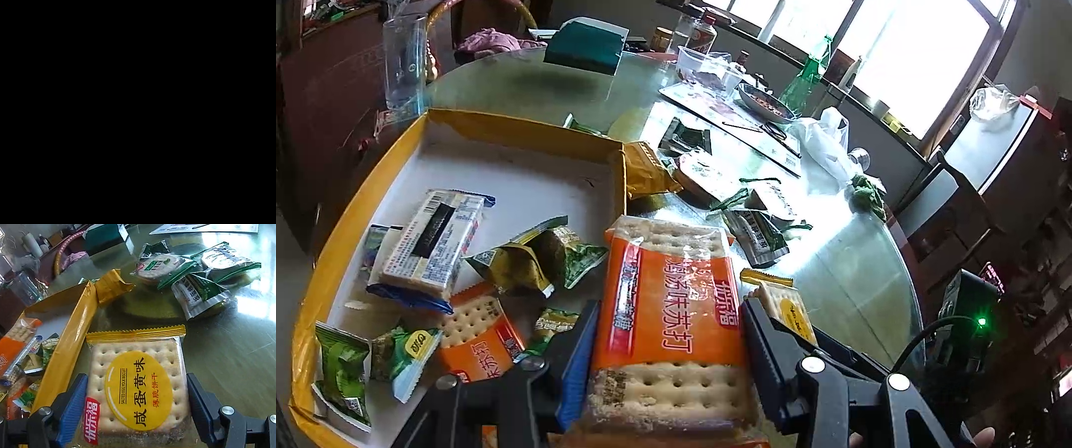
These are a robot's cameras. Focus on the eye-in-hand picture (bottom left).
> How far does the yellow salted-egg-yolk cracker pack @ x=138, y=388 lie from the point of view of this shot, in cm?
10.5 cm
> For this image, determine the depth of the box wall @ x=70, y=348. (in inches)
8.6 in
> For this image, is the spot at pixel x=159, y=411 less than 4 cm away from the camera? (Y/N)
N
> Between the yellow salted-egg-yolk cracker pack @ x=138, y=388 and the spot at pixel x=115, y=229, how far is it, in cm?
53.7 cm
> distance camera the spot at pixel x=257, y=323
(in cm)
18.4 cm
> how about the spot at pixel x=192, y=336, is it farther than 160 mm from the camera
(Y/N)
Y
